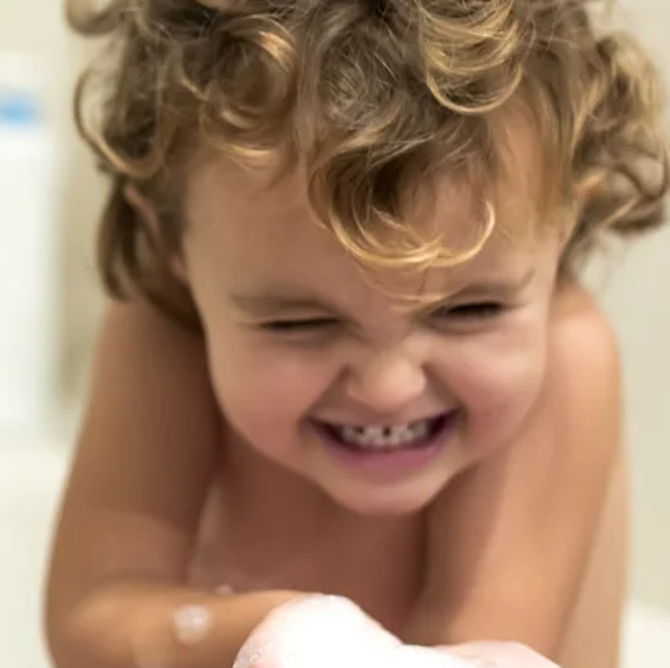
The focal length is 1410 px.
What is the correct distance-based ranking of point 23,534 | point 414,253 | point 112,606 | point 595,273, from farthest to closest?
1. point 23,534
2. point 595,273
3. point 112,606
4. point 414,253

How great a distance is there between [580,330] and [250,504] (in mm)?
194

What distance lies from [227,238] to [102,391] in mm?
183

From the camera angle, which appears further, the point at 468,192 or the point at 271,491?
the point at 271,491

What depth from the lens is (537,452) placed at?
2.13 feet

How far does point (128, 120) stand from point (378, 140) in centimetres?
18

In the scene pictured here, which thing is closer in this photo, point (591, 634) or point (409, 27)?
point (409, 27)

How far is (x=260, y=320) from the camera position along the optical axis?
570mm

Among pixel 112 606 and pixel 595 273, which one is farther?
pixel 595 273

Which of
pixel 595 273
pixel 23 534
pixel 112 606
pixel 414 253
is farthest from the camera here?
pixel 23 534

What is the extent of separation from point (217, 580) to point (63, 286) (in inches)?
27.4

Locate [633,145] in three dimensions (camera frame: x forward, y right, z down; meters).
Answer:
(0.66, 0.14, -0.09)

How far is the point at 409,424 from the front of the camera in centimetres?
60

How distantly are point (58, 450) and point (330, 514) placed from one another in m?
0.58

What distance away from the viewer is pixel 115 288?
73 centimetres

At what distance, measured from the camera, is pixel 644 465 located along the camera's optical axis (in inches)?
40.1

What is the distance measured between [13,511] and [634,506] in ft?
1.66

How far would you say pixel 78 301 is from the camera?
1.38 m

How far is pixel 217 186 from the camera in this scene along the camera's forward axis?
576 millimetres

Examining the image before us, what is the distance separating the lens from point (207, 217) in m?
0.59

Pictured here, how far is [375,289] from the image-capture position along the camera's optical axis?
0.54 m

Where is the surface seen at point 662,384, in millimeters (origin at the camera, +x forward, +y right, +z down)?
(999, 232, 36)

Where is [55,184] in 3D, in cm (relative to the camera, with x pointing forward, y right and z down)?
(128, -25, -14)
